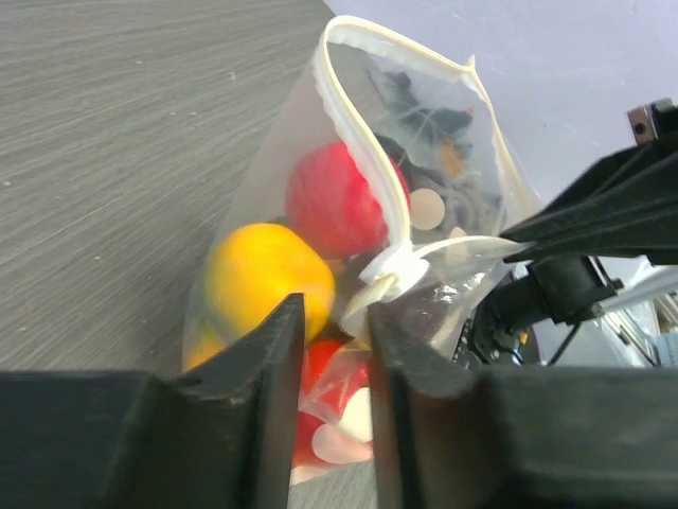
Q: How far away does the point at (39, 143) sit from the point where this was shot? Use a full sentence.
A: Seen from the camera, the point at (39, 143) lies at a depth of 28.7 cm.
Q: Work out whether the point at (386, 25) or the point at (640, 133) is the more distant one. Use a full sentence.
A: Between the point at (386, 25) and the point at (640, 133), the greater distance from the camera belongs to the point at (386, 25).
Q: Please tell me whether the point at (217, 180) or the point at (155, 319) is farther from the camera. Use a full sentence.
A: Of the point at (217, 180) and the point at (155, 319), the one with the larger depth is the point at (217, 180).
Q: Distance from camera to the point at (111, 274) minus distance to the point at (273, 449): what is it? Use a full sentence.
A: With the point at (273, 449) set to zero depth, the point at (111, 274) sits at 20.0 cm.
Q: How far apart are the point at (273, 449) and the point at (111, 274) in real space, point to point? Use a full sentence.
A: Measured in 3D, the distance from the point at (273, 449) to the point at (111, 274) is 24.6 cm.
